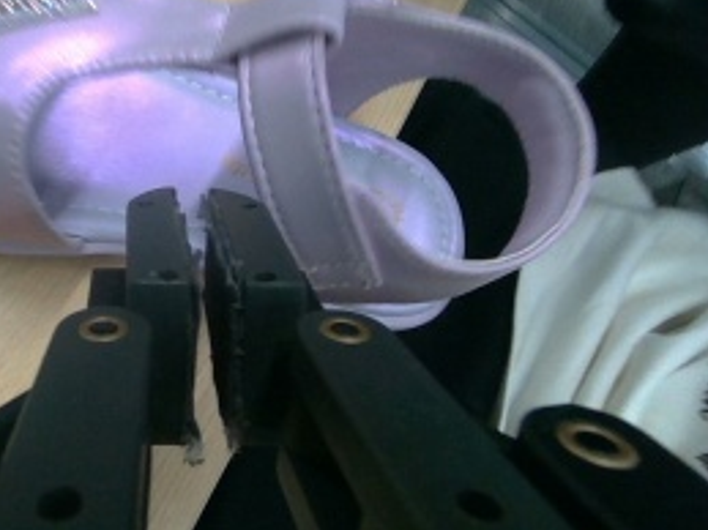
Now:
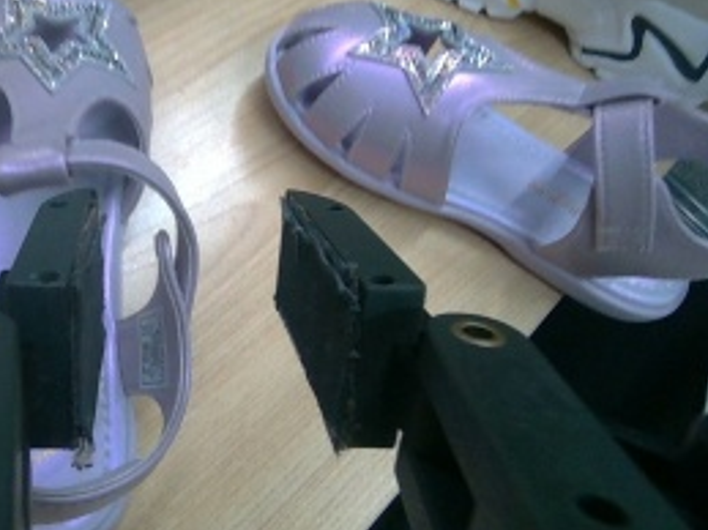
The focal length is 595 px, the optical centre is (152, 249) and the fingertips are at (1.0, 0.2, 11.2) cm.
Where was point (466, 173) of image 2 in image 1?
[122, 170]
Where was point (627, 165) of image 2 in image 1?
[301, 162]
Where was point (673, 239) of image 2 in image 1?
[405, 265]
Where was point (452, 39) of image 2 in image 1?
out of view
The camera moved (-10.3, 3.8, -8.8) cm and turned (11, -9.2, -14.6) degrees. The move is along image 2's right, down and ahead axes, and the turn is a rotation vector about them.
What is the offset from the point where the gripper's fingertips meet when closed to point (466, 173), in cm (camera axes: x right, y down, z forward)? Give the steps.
Same point in image 1: (122, 170)
Lens distortion: small
Without the rotation = (122, 170) rotated by (-11, 9.2, 14.6) degrees = (223, 291)
Shift in x = 223 - 466 = -243 px
Pixels from centre = 223 - 152 = 71 px
Depth = (focal length * move right - pixels from centre * move ahead) / shift = (595 * (-10.3) - 71 * (-8.8)) / (-243) = (-6128.5 - (-624.8)) / (-243) = -5503.7 / (-243) = 22.6 cm
Right of the camera = (x - centre x) * depth / focal length = (466 - 152) * 22.6 / 595 = 11.9 cm
Down from the camera = (y - centre y) * depth / focal length = (173 - 249) * 22.6 / 595 = -2.9 cm
From the fingertips = (right, down, depth) - fingertips = (11.9, -2.9, 22.6) - (1.0, 0.2, 11.2) = (10.9, -3.1, 11.4) cm
Between the fingers? no
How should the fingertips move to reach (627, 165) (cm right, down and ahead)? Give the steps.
Same point in image 1: (301, 162)
Lens distortion: small
Without the rotation = (301, 162) rotated by (-11, 9.2, 14.6) degrees = (410, 329)
Shift in x = 410 - 627 = -217 px
Pixels from centre = 410 - 152 = 258 px
Depth = (focal length * move right - pixels from centre * move ahead) / shift = (595 * (-10.3) - 258 * (-8.8)) / (-217) = (-6128.5 - (-2270.4)) / (-217) = -3858.1 / (-217) = 17.8 cm
Right of the camera: about 14.4 cm
Down from the camera: about -2.5 cm
From the fingertips = (right, down, depth) - fingertips = (14.4, -2.5, 17.8) - (1.0, 0.2, 11.2) = (13.4, -2.7, 6.6) cm
Between the fingers? no
